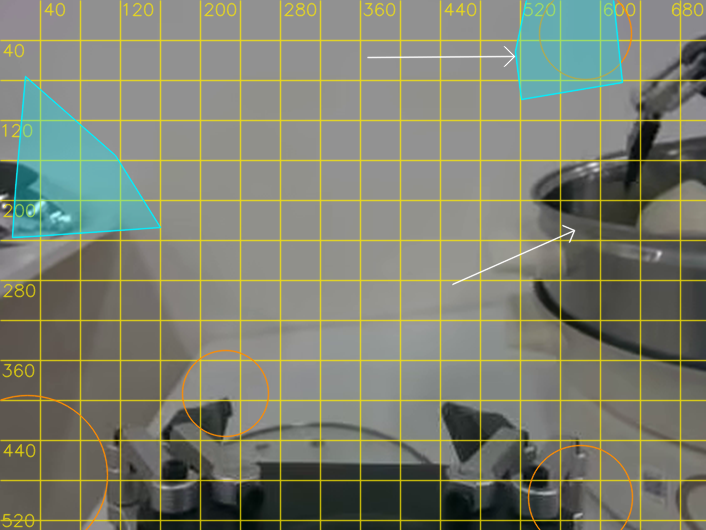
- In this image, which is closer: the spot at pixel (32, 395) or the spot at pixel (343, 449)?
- Looks like the spot at pixel (343, 449).
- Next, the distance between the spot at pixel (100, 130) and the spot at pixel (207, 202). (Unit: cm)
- About 16.6 centimetres, straight-line.
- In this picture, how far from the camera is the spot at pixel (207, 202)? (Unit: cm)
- I'd estimate 73.0 centimetres.
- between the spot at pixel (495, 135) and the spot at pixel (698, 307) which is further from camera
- I think the spot at pixel (495, 135).
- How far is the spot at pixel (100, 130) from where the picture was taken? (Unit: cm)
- The depth is 70.2 centimetres.
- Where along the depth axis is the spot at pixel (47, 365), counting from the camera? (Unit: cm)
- It's roughly 81.1 centimetres from the lens.
